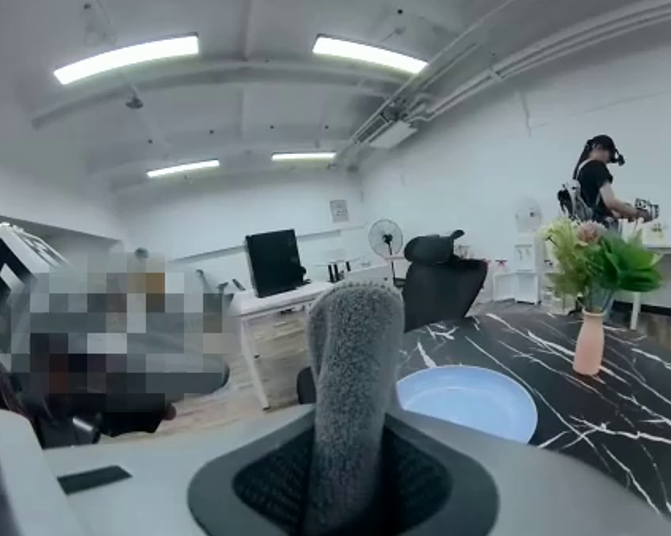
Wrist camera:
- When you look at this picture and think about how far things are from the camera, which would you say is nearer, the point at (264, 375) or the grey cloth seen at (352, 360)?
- The grey cloth seen at (352, 360).
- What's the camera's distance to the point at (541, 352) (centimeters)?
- 42 cm.
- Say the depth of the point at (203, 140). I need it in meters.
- 3.75 m.
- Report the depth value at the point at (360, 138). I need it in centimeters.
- 416 cm.
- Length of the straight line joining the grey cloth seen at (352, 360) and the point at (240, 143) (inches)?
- 190 in.
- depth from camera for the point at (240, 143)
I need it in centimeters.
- 397 cm.
